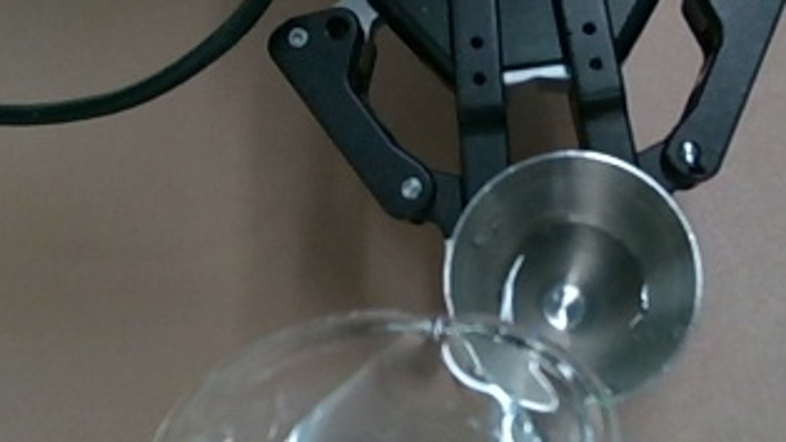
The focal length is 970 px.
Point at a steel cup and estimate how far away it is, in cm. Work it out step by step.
Pixel: (572, 273)
Edges: (470, 205), (695, 314)
Apparent size = √((695 - 470)² + (314 - 205)²) = 250 px
Real size ≈ 4.5 cm
Depth = focal length · real size / apparent size = 970 · 4.5 / 250 = 17.5 cm
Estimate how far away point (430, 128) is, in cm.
36.2
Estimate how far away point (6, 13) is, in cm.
40.3
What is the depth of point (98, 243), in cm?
35.6
